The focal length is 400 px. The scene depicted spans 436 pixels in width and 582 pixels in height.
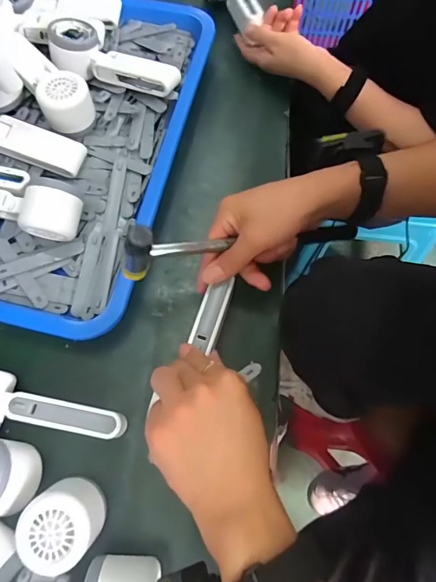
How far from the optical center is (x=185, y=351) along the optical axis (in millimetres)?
371

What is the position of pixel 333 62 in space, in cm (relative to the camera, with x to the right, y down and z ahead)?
(14.4, -29.1, 48.2)

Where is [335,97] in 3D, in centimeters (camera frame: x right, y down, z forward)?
(15.0, -25.4, 49.7)

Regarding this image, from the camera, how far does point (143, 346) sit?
16.84 inches

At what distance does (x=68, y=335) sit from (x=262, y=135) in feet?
1.134

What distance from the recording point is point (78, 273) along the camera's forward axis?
43.9cm

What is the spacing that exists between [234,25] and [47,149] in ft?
1.079

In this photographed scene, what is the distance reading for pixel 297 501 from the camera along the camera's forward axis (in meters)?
1.079

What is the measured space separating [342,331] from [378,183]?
15.1 centimetres

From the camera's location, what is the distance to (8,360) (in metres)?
0.422

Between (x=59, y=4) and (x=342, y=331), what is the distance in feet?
1.883

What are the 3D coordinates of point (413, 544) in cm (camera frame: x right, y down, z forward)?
(24.2, 30.7, 52.4)

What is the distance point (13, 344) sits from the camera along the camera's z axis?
0.428 m

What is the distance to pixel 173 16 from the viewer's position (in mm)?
539

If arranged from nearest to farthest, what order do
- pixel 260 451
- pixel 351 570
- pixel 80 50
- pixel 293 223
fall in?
pixel 260 451
pixel 293 223
pixel 80 50
pixel 351 570

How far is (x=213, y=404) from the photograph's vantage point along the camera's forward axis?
281mm

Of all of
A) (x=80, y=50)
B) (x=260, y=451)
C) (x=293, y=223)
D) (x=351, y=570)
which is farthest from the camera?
(x=351, y=570)

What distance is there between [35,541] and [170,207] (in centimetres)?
34.2

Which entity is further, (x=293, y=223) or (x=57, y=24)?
(x=57, y=24)

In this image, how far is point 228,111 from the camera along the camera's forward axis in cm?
52.0

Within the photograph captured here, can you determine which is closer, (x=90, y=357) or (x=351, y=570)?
(x=90, y=357)

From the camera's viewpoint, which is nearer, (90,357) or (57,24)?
(90,357)

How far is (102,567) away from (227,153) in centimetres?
44.6
